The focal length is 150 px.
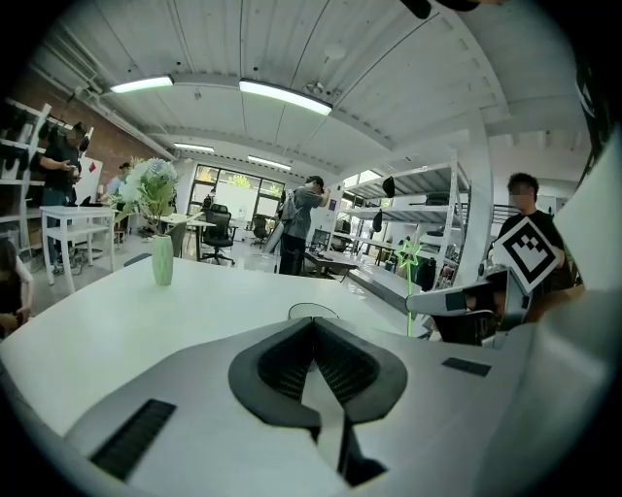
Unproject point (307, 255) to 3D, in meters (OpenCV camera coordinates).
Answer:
(-0.067, 0.120, 2.064)

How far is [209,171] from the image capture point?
4.422 metres

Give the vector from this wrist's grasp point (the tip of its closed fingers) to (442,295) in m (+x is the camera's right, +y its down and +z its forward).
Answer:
(0.143, 0.003, 0.024)

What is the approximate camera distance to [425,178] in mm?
1542

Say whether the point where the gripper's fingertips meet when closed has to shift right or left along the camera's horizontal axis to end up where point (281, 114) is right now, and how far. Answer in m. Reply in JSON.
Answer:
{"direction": "left", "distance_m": 0.648}

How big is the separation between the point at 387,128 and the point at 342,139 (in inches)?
43.28

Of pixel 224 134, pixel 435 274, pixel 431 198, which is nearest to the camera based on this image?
pixel 435 274

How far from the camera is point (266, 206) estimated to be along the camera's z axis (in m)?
5.326

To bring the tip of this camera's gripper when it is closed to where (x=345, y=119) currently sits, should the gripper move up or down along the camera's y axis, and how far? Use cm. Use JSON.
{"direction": "up", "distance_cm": 231.7}

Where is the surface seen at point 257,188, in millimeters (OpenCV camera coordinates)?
(-2059, -2185, 5098)

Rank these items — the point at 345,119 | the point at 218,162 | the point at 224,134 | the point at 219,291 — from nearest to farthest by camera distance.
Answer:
the point at 219,291 → the point at 345,119 → the point at 224,134 → the point at 218,162

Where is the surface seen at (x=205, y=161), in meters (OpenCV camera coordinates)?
(-3.934, -3.167, 4.284)

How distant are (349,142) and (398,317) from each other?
3794 mm

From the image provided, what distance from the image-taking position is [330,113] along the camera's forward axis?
2.006 meters

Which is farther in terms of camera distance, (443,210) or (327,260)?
(327,260)

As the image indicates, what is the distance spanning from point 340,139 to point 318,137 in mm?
550

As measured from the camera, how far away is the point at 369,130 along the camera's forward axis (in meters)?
2.281

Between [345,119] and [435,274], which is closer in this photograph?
[435,274]

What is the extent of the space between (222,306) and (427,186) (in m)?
2.579

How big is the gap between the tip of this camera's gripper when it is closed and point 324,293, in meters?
0.502

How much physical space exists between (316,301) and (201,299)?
365 millimetres

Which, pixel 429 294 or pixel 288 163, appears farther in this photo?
pixel 288 163

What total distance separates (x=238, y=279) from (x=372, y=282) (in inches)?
123.85

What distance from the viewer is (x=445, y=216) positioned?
4.405 feet

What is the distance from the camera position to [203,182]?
14.545ft

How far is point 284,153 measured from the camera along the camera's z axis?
3971 mm

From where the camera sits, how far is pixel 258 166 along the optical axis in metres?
4.902
